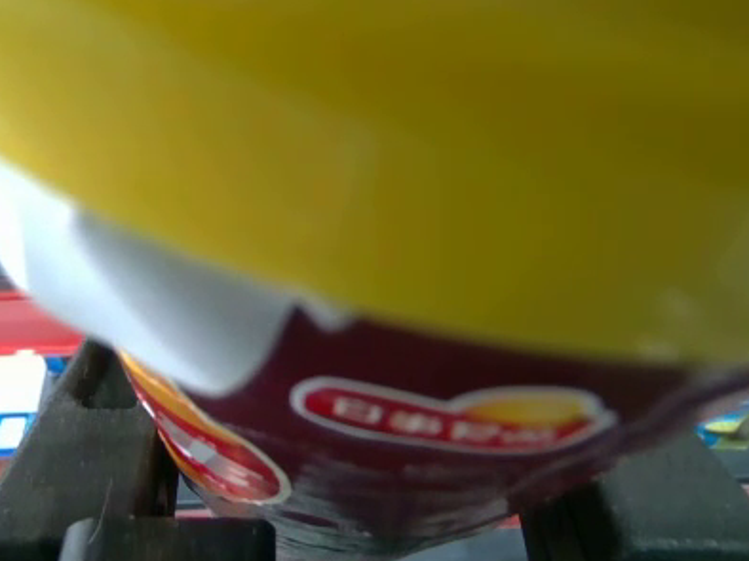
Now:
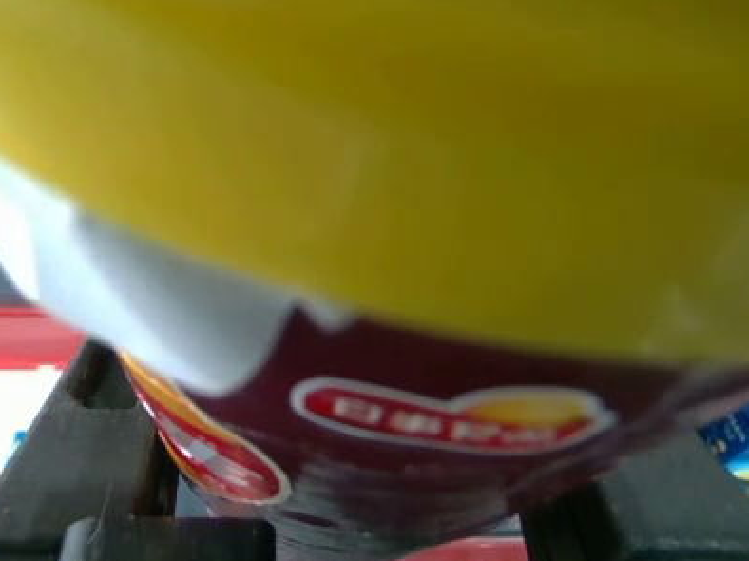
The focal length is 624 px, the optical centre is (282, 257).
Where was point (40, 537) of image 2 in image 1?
on the gripper
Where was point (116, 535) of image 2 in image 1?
on the gripper
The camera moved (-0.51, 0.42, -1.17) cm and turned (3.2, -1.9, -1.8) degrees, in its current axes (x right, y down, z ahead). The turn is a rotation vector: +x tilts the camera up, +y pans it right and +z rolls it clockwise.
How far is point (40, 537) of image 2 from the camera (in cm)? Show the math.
Same point in image 1: it moves with the camera, so can't triangulate
Depth ≈ 6.8 cm
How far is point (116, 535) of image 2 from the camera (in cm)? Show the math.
Same point in image 1: it moves with the camera, so can't triangulate
Depth ≈ 6.6 cm
